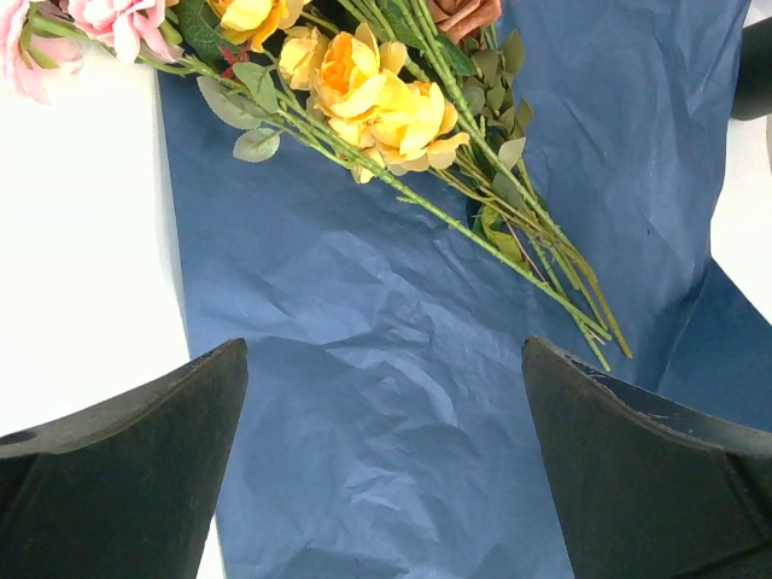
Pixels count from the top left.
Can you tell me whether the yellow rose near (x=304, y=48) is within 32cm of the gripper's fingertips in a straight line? yes
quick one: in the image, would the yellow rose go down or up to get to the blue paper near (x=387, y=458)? down
